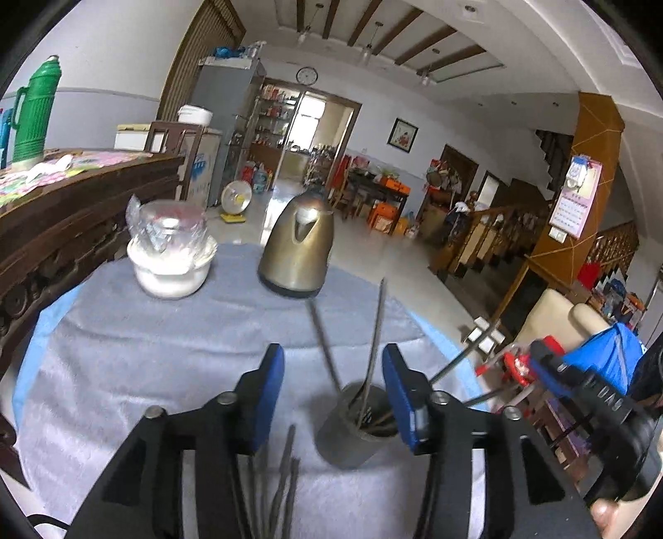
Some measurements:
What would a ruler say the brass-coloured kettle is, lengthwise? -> Around 22.3 centimeters.
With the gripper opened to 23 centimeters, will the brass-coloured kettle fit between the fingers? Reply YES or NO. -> YES.
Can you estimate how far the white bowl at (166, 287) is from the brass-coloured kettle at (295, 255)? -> Around 26.3 centimeters.
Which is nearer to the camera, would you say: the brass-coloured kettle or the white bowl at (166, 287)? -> The white bowl.
